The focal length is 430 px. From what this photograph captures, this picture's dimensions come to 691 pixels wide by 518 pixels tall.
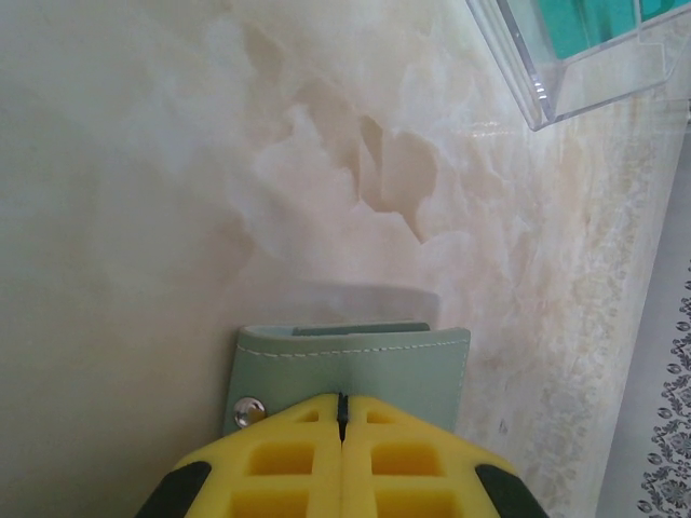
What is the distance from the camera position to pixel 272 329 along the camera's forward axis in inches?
3.71

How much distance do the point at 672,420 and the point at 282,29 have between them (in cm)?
67.5

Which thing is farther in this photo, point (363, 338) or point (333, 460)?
point (363, 338)

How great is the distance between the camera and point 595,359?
0.375 metres

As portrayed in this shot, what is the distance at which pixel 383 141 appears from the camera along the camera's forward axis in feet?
0.373

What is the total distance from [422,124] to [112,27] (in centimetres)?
8.6

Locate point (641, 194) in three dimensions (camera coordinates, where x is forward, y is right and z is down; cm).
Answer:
(42.2, 30.5, -6.8)

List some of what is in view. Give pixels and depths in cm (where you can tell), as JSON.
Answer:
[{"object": "darker strip", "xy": [362, 329]}, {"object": "metal snap", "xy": [249, 410], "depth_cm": 8.6}]

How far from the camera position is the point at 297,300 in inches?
3.90

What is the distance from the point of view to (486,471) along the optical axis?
6.1 centimetres

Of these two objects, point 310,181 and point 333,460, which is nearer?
point 333,460

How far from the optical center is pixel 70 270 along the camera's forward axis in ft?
0.209

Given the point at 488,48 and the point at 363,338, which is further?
the point at 488,48

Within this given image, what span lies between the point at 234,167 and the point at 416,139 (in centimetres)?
6.3

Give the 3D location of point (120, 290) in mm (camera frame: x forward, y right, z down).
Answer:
(70, -36, 5)

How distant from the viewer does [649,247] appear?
518 mm

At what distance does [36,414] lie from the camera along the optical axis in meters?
0.063

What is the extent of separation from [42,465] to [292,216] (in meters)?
0.062
